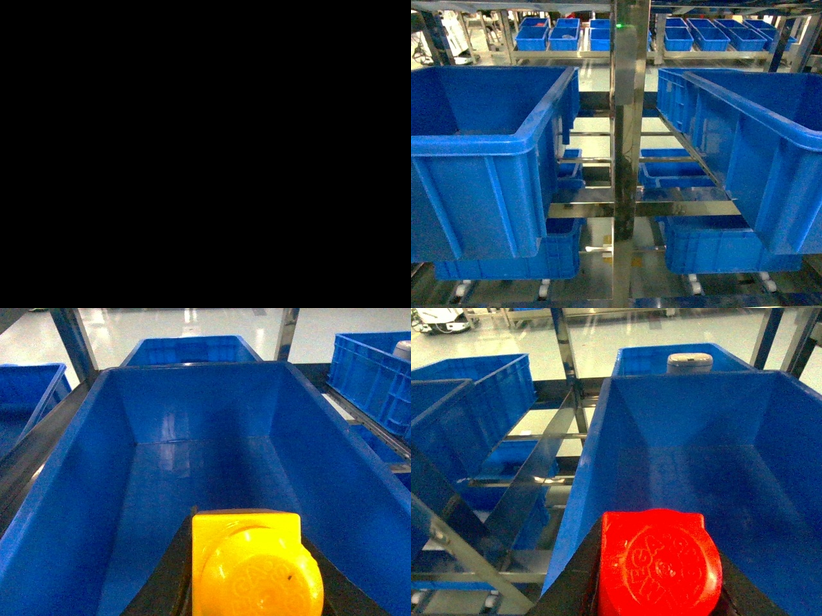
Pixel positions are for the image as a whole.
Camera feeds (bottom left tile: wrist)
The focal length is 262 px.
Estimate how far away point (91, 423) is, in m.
0.369
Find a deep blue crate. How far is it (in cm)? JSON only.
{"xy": [70, 500], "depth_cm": 29.3}
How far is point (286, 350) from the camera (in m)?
0.854
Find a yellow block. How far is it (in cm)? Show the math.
Position in the image: (254, 564)
Endpoints: (192, 562), (316, 562)
Size in pixels = 316 - 192 = 124 px
Physical size ≈ 3.1 cm
Depth = focal length * physical size / size in pixels = 262 * 3.1 / 124 = 6.6 cm
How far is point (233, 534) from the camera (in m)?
0.068
